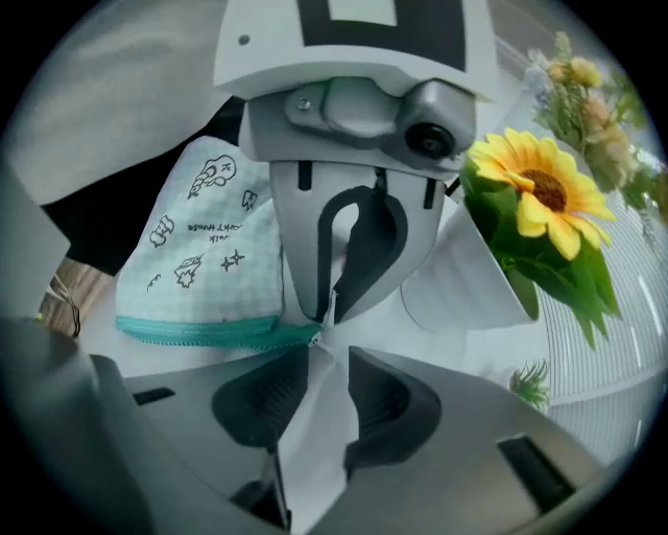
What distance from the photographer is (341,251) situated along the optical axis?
15.6 cm

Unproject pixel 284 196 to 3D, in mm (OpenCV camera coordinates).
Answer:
(-28, -41, 85)

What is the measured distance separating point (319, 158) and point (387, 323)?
5.37 inches

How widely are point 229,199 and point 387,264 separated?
12.5 cm

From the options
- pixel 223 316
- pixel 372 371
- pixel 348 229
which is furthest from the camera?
pixel 348 229

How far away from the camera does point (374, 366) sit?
0.060 m

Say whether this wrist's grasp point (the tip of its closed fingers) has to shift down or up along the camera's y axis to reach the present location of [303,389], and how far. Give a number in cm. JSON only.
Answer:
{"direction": "down", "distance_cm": 2.7}

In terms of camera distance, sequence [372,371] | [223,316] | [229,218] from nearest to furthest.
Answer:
[372,371], [223,316], [229,218]

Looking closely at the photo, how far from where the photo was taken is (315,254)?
0.100 metres

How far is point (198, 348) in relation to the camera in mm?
85

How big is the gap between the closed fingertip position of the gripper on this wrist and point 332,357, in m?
0.016

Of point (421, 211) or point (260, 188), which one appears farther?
point (260, 188)

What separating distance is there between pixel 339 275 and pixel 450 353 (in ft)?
0.489

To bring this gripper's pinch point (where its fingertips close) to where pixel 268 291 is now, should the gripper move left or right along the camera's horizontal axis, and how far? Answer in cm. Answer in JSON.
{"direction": "left", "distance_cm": 3.8}

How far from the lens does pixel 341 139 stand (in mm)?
65

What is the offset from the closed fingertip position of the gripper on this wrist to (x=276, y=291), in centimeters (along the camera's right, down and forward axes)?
(-3.4, -3.6, 0.5)

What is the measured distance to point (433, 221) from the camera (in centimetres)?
9.5

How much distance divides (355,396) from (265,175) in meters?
0.169

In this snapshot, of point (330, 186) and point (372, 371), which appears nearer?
point (372, 371)

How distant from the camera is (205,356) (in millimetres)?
84

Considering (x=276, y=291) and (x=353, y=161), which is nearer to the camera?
(x=353, y=161)

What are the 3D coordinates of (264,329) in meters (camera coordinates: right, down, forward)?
(-0.042, 0.038, 0.089)

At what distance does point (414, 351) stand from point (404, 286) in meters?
0.063

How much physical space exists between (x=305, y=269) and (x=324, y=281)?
0.051 feet

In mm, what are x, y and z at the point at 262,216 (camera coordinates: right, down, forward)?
(-59, -44, 123)

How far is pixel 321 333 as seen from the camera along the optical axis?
116 millimetres

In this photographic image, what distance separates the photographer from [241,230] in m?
0.108
